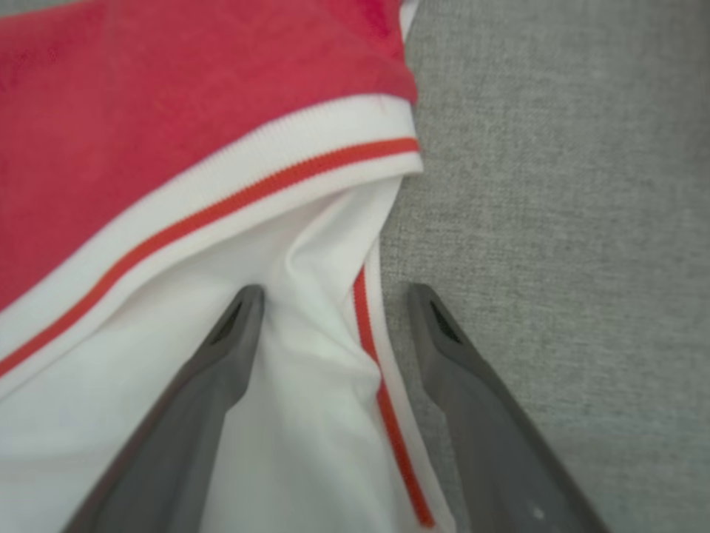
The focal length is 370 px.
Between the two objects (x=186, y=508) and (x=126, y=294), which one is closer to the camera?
(x=186, y=508)

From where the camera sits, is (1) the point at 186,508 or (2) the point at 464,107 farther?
(2) the point at 464,107

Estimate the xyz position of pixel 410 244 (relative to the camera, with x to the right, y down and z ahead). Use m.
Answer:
(0.014, -0.006, 0.097)

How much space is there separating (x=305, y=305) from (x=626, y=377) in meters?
0.084

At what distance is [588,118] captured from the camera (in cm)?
10.2

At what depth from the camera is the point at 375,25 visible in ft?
0.319

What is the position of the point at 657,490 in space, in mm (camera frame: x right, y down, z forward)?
(79, 58, 99)

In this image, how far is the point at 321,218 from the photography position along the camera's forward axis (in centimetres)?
9.6

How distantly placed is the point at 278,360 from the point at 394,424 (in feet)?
0.112

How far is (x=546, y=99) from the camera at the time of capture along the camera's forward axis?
4.00 inches

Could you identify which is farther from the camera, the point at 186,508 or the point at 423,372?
the point at 423,372

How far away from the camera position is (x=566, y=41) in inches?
4.06

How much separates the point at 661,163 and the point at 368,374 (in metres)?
0.096

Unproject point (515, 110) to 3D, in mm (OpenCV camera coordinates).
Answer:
(43, -42, 101)

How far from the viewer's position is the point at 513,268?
0.098m

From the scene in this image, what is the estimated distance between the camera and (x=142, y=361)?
9.4 cm

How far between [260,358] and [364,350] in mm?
28

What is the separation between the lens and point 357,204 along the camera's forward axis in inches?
3.80

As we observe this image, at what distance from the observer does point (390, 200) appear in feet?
0.315

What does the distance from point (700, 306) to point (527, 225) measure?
0.050 metres
